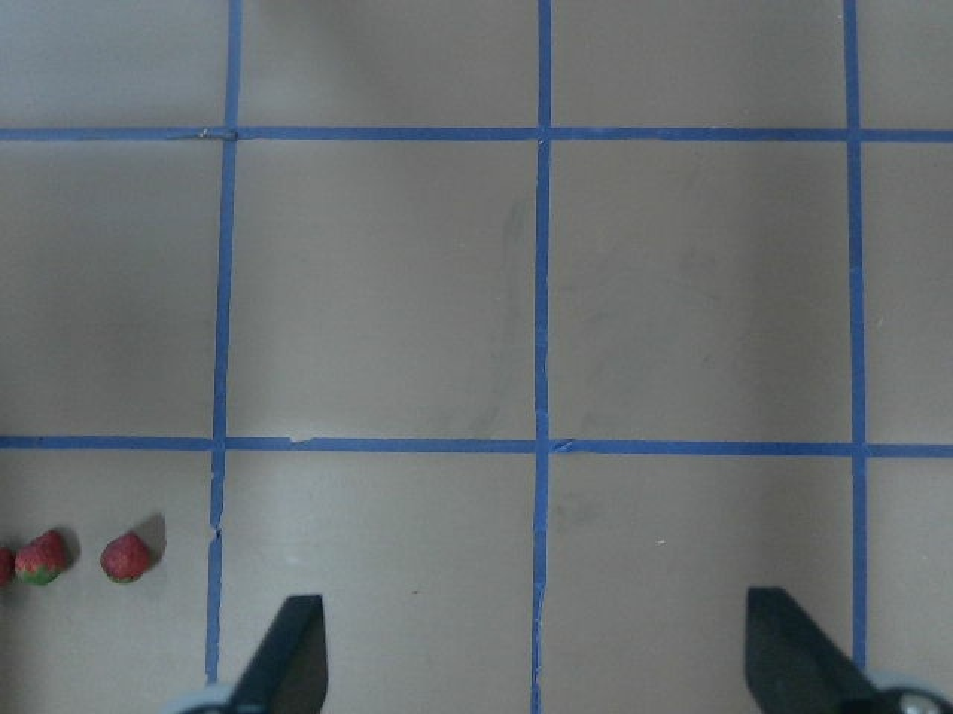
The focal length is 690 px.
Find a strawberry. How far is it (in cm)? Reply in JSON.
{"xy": [127, 558], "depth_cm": 49.2}
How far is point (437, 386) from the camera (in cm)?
52.1
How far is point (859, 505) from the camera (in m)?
0.51
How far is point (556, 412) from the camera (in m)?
0.52
